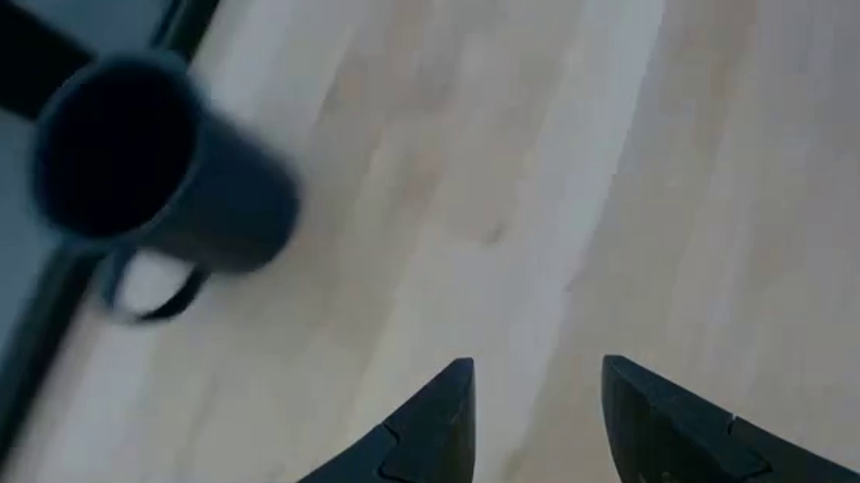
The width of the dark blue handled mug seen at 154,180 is 9 centimeters.
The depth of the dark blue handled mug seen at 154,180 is 29 centimeters.
